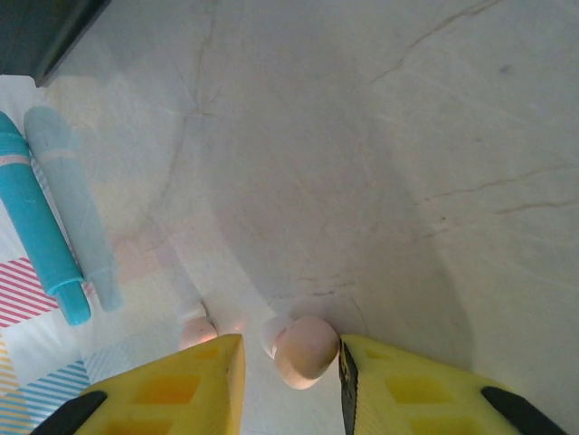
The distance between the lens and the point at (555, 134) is 5 centimeters.
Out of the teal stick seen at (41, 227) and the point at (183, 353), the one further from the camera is the teal stick seen at (41, 227).
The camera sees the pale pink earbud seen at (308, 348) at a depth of 9 centimeters.
